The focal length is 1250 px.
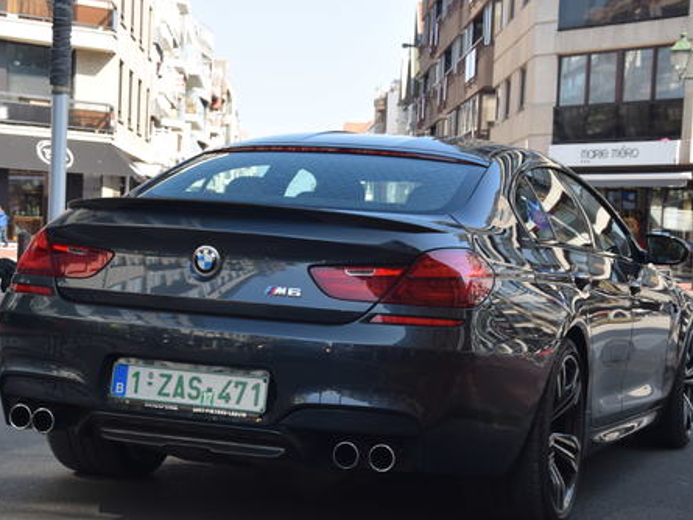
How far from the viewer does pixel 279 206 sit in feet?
13.8

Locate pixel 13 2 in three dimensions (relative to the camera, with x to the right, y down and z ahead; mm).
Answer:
(-11938, -9230, 44800)

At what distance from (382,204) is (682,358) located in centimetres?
290

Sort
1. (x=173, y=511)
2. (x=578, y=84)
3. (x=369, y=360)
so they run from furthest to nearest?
(x=578, y=84), (x=173, y=511), (x=369, y=360)

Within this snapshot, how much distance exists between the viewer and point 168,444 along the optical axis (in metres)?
4.15

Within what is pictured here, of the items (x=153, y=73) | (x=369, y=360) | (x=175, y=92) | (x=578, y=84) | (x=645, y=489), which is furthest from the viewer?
(x=175, y=92)

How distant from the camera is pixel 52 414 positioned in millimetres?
4300

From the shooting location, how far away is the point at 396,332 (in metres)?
3.94

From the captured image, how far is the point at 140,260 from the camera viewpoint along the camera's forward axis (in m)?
4.23

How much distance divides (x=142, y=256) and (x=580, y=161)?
111 ft

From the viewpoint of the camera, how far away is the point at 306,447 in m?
3.98

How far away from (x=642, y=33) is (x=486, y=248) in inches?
1300

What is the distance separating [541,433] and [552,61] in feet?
116

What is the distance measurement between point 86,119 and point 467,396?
142 feet

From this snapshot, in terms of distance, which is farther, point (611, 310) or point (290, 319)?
point (611, 310)

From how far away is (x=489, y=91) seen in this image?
156 ft

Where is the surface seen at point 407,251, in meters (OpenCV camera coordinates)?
(0.19, -0.03, 4.00)

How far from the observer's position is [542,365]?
4.33 metres

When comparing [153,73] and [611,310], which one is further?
[153,73]

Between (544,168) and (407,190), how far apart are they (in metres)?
1.05

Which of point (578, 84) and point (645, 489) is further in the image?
point (578, 84)

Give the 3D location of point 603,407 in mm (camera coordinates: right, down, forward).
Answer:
(1092, 626, 5301)

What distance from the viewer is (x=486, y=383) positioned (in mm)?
4058
